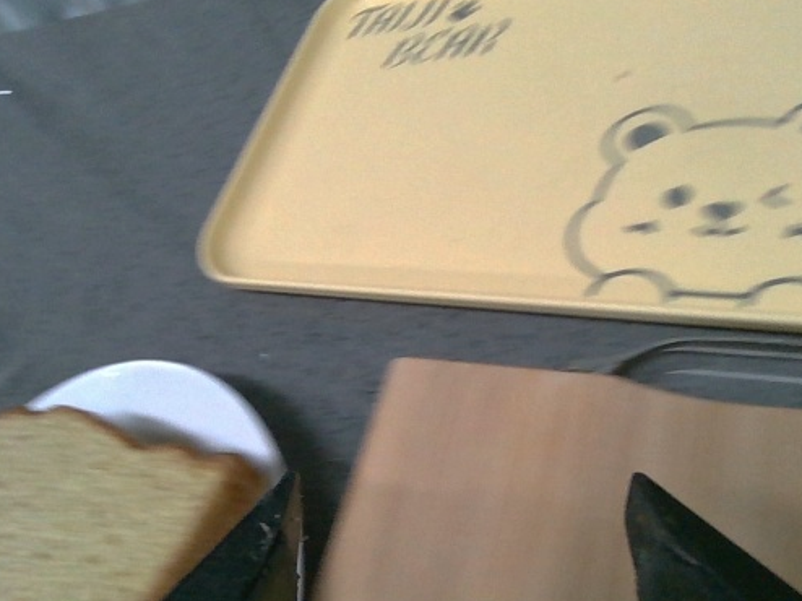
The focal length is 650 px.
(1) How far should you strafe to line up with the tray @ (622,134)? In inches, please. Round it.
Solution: 3 inches right
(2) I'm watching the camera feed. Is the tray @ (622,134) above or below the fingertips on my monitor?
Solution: above
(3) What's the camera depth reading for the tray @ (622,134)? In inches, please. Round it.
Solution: approximately 10 inches
